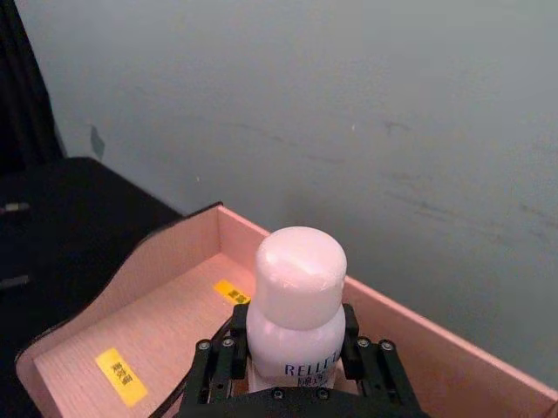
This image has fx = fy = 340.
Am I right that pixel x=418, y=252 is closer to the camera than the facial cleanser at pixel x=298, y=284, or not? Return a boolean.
false
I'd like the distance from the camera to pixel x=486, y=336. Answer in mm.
Estimated at 291 mm.
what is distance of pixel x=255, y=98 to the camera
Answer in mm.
Depth: 363 mm.
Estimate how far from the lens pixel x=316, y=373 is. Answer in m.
0.133 m or so.
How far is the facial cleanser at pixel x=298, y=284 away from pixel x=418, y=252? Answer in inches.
Around 8.8 in, point to point.
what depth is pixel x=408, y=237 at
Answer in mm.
That's 304 mm.
